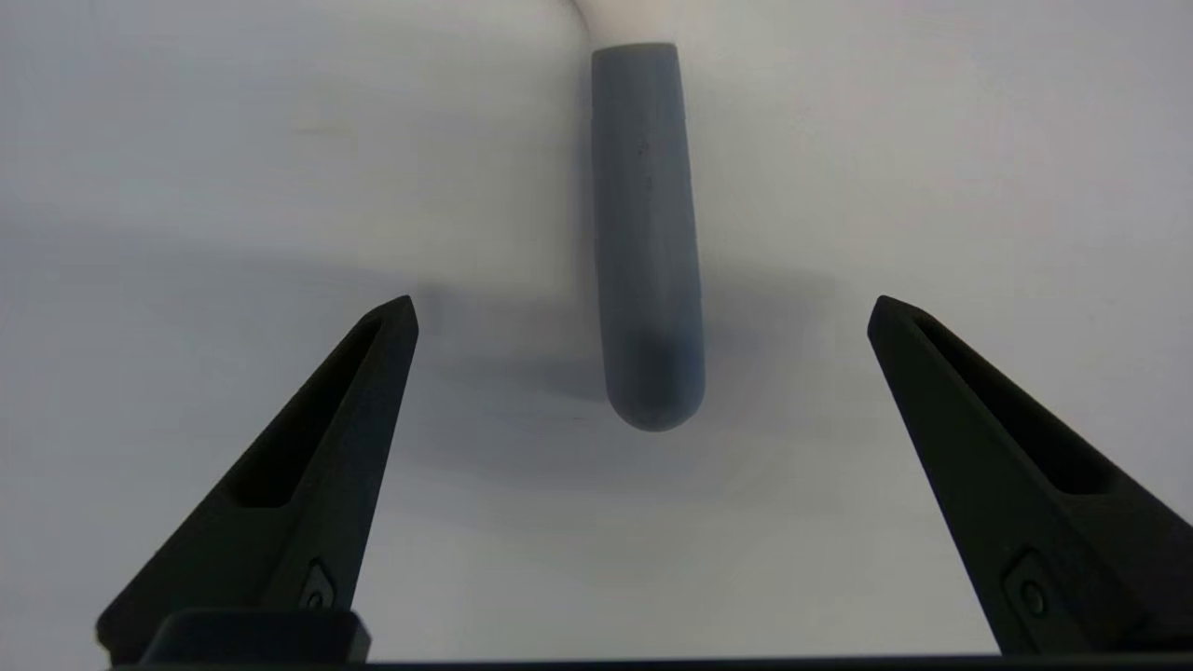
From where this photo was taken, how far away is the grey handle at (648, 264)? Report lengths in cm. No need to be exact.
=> The camera is 13 cm from the grey handle at (648, 264).
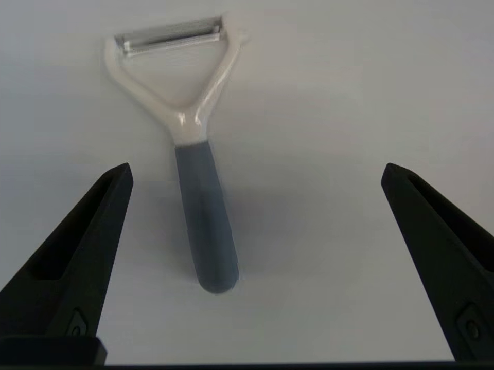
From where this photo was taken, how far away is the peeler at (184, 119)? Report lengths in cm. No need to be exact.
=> The camera is 18 cm from the peeler at (184, 119).
